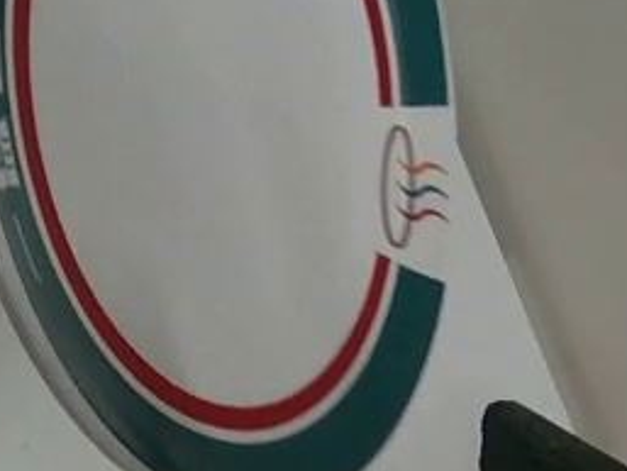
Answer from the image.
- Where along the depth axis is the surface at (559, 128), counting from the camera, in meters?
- 0.575 m
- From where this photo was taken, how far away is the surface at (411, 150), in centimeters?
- 27.4 cm
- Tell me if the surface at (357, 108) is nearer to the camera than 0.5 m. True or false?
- true
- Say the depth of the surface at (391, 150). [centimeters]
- 26.8 cm
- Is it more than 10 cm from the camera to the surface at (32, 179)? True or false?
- true
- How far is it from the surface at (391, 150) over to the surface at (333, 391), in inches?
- 2.8 in
